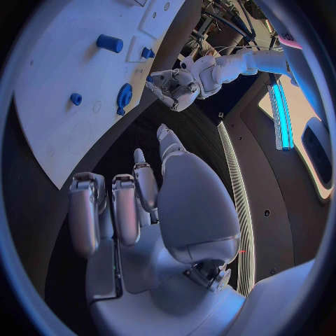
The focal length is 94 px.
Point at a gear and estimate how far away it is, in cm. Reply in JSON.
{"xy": [124, 95], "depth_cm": 21.8}
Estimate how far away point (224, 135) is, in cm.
246.4
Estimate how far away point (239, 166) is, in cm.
173.4
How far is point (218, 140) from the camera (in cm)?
229.2
